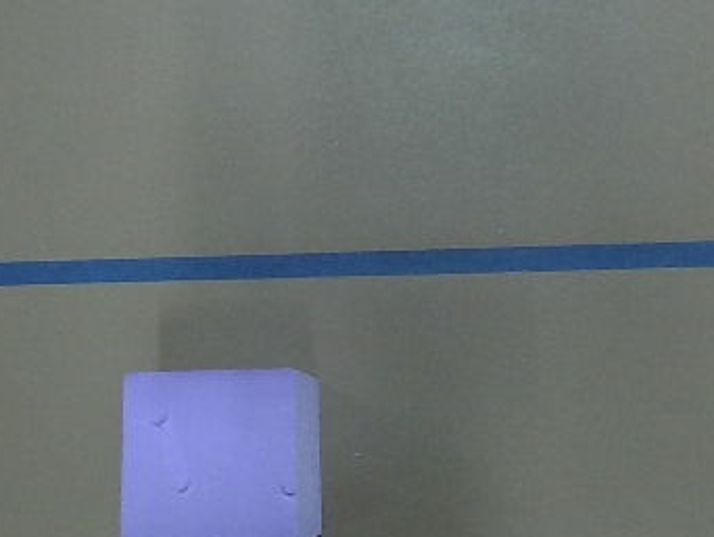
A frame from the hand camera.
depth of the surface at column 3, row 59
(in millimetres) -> ~424 mm
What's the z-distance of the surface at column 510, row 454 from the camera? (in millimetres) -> ~373 mm
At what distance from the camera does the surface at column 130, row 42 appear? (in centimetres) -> ~42.0 cm
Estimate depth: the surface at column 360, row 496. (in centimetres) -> ~37.5 cm
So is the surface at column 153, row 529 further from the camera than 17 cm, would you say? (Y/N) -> Y
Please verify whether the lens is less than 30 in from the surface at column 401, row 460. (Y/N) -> Y
